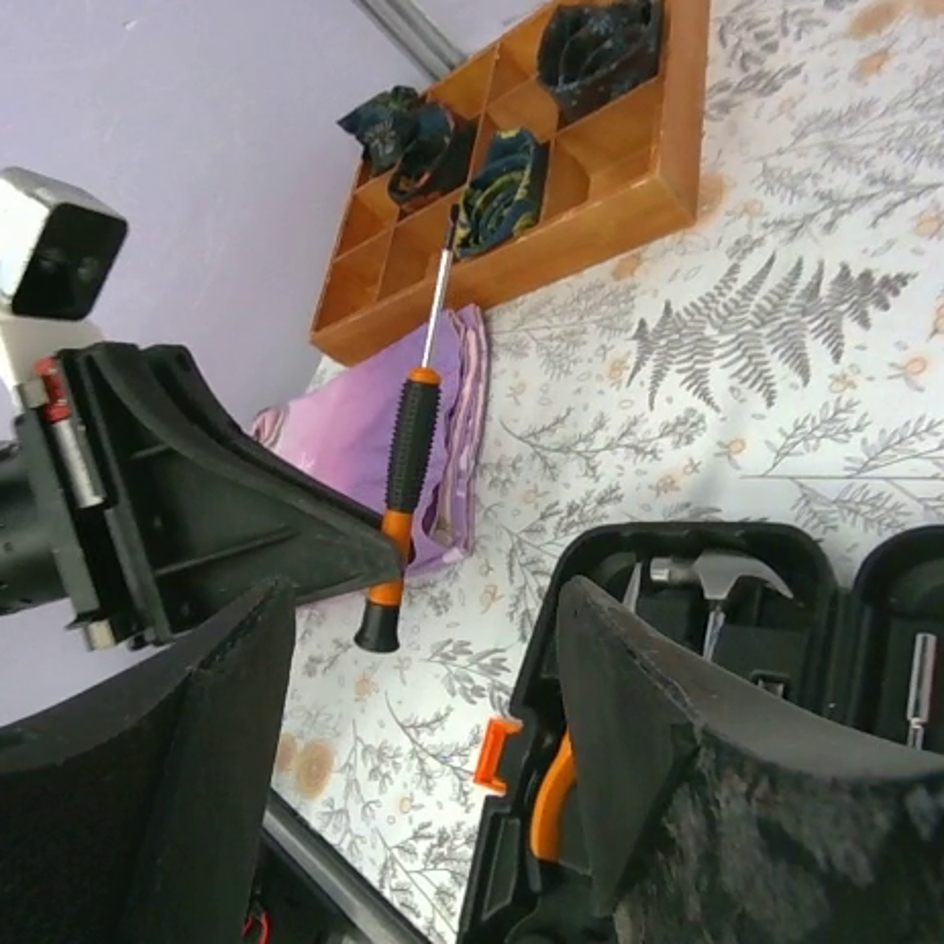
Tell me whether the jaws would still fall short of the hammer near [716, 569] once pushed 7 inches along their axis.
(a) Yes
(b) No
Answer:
b
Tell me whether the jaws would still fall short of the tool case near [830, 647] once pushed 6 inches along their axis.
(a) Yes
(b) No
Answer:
b
